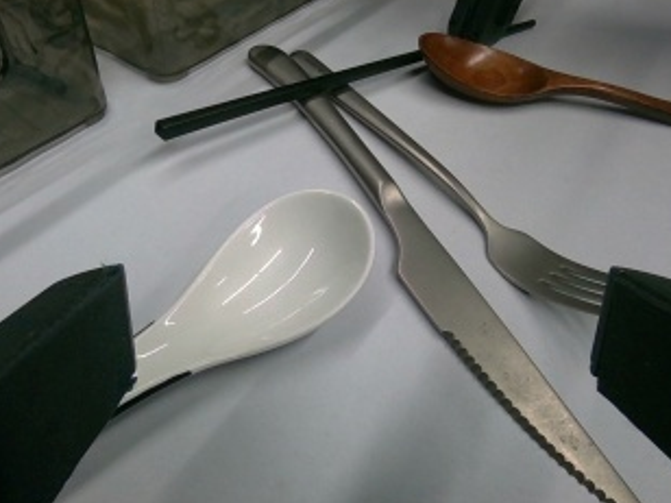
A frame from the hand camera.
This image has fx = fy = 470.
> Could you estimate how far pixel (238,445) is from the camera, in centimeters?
12cm
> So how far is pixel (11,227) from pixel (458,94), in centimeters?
20cm
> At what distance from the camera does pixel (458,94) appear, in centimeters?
23cm
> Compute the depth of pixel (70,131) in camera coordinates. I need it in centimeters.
18cm
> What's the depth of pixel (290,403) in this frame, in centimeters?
13cm
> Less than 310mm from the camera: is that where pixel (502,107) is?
yep
